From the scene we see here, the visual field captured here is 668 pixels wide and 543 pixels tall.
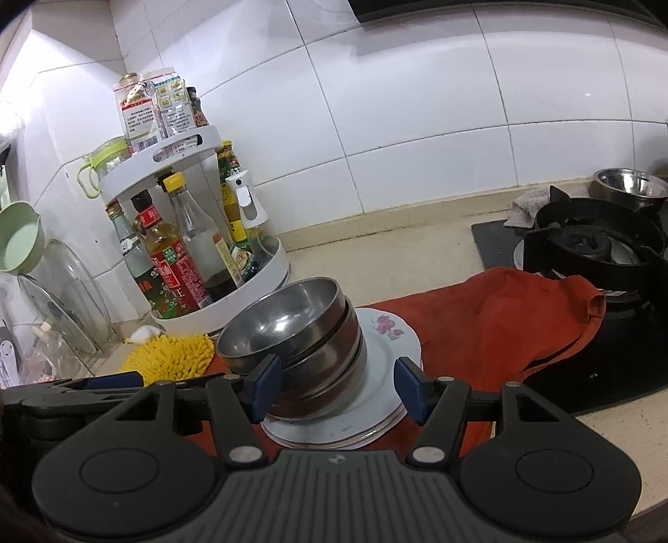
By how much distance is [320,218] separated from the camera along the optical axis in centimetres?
65.9

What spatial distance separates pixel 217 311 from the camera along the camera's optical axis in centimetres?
46.1

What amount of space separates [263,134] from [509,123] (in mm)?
490

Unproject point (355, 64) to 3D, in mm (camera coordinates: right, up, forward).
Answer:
(36, 411, 462)

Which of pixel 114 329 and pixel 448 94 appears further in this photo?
pixel 114 329

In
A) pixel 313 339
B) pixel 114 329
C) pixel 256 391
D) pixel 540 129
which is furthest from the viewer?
pixel 114 329

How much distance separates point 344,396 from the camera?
0.764 feet

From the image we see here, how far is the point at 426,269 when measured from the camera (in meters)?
0.46

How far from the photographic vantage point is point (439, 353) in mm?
300

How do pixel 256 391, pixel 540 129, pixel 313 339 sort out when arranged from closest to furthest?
pixel 256 391 < pixel 313 339 < pixel 540 129

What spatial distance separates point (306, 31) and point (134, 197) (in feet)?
1.41

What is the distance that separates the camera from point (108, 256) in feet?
1.68

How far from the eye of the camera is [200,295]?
47.8cm

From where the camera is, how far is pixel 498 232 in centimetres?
46.5

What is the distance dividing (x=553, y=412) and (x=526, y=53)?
24.63 inches

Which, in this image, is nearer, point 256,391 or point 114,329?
point 256,391

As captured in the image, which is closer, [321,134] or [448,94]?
[448,94]

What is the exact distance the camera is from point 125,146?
38.5cm

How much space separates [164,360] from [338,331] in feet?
1.21

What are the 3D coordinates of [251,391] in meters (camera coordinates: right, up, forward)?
(-0.028, -0.034, 0.097)

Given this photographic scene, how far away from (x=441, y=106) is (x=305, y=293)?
1.499 feet

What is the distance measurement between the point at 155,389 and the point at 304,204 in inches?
23.93

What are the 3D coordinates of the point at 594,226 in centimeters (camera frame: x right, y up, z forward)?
(38.7, 9.3, 33.7)
